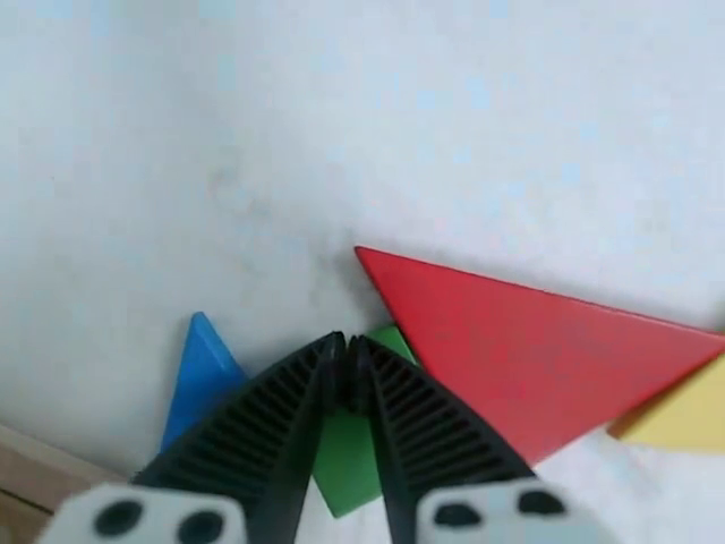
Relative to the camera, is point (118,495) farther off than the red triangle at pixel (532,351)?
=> No.
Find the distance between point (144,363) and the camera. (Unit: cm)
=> 13.4 cm.
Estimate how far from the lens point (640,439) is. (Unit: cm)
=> 12.1 cm.
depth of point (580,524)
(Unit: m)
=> 0.070 m.
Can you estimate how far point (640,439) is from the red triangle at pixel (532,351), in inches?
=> 1.3 in.
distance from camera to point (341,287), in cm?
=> 13.4 cm.
